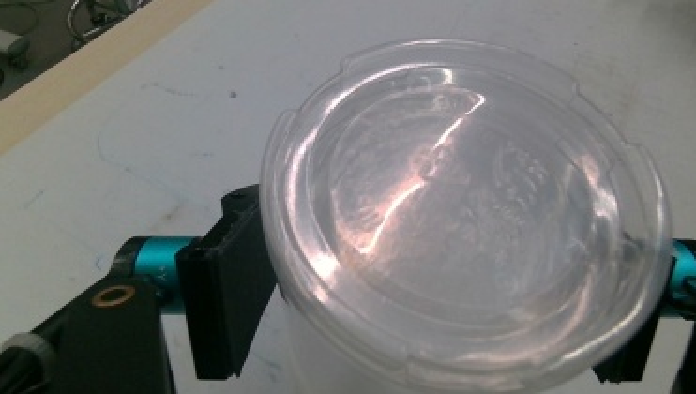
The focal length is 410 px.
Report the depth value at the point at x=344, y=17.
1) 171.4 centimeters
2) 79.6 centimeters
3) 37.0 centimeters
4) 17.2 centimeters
3

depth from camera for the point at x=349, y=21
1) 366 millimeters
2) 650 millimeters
1

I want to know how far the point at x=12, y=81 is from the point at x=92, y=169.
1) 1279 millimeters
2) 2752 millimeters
1

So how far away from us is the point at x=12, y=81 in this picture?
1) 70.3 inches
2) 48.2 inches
2

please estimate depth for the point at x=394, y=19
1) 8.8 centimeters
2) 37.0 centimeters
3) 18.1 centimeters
2

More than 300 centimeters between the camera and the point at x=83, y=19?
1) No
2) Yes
1

